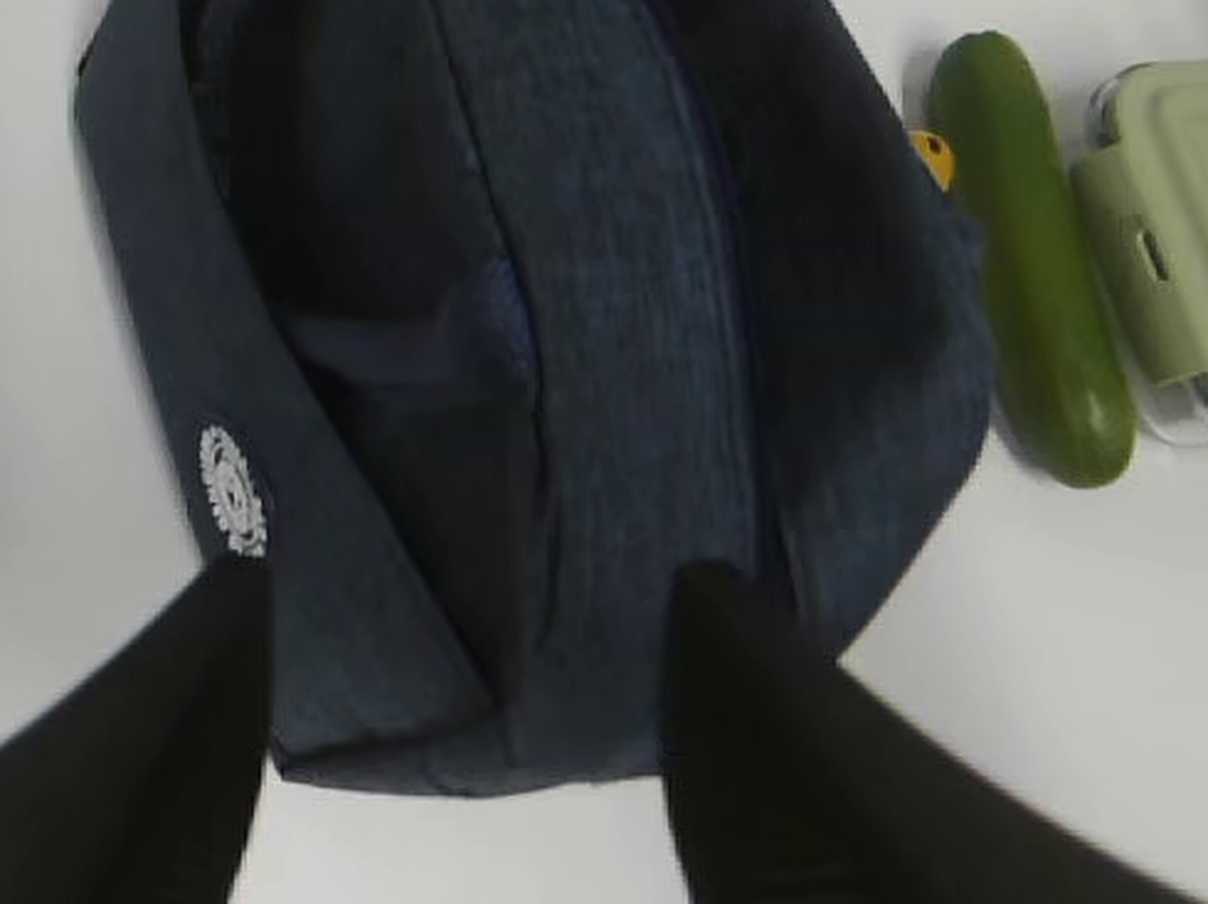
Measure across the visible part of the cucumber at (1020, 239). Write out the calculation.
Real size ≈ 16.5 cm
Edge pixels: (962, 37), (1091, 487)
Size in the image = √((1091 − 962)² + (487 − 37)²) = 468 px
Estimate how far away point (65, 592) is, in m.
0.298
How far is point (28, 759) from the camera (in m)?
0.079
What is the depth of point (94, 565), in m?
0.302
